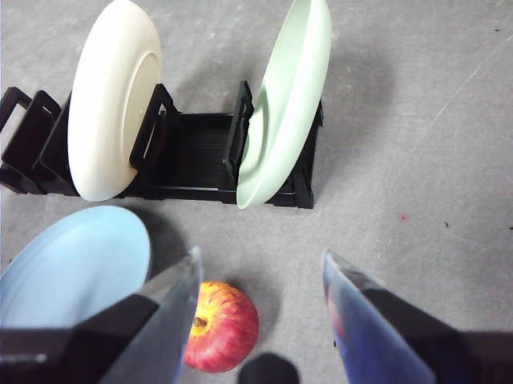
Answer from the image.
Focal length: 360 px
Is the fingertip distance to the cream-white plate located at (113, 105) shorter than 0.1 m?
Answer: no
